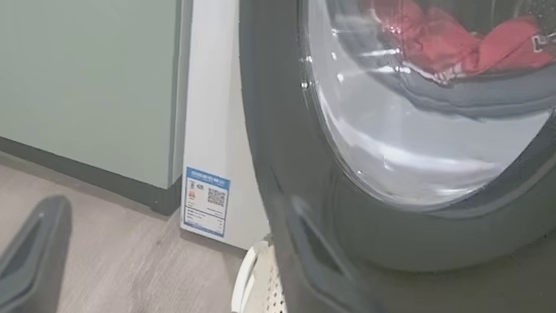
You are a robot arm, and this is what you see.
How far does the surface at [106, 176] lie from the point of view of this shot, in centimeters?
Maybe 84.9 cm.
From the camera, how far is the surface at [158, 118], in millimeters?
About 723 mm from the camera.
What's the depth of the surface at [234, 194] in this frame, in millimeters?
The surface at [234, 194] sits about 735 mm away.
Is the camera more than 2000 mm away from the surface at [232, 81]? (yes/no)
no
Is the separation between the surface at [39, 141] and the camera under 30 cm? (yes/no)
no
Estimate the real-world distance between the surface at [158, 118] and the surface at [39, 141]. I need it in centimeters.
Roughly 25.3 cm in a straight line.
